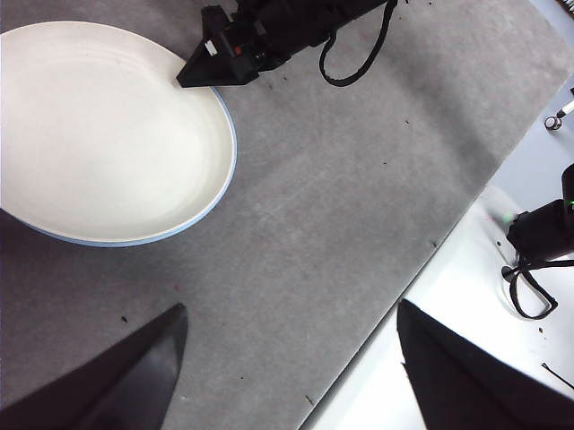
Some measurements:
- the white plate seen at (99, 134) depth along approach from the gripper tips: 231 millimetres
- the white plate seen at (99, 134) above/below tool axis (wrist cam): Up: 16 millimetres
- the white plate seen at (99, 134) side-to-side offset relative to the gripper: Left: 160 millimetres
